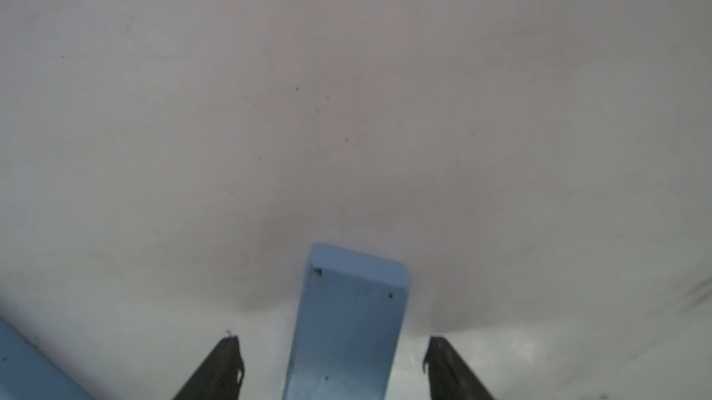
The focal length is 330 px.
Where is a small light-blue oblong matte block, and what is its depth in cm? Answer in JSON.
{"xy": [345, 349], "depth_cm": 9.2}
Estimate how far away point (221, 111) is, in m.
0.101
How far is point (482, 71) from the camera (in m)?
0.093
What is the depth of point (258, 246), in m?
0.107
